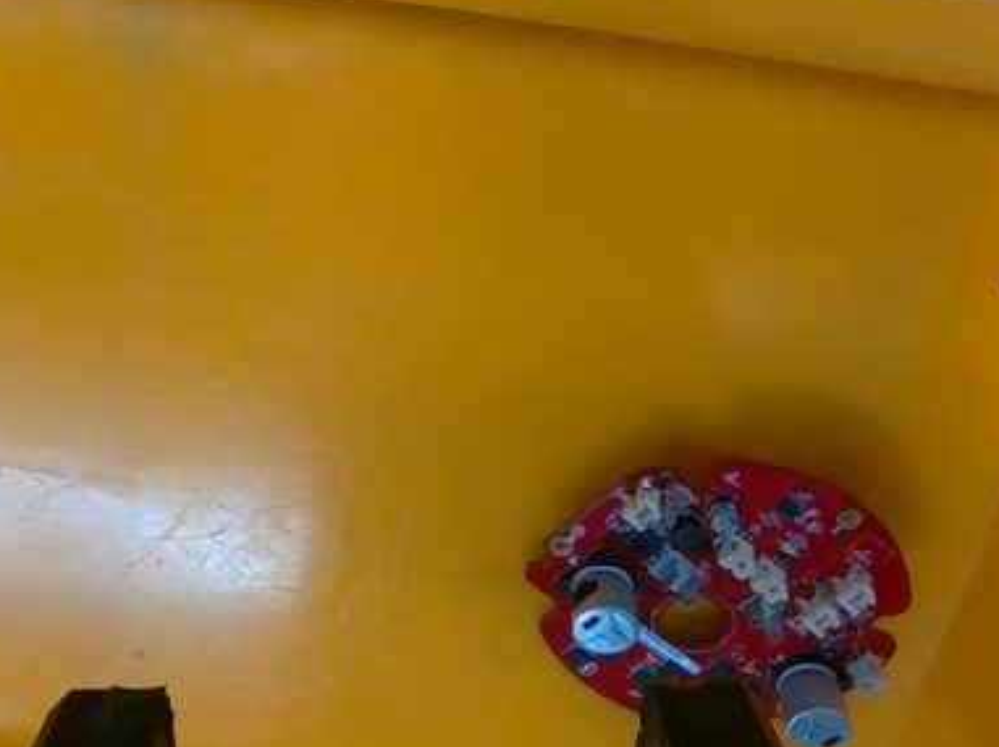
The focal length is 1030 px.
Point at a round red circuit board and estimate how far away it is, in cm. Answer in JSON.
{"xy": [772, 567], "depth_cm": 25.0}
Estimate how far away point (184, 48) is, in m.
0.22
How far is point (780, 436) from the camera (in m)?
0.26
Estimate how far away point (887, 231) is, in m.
0.24
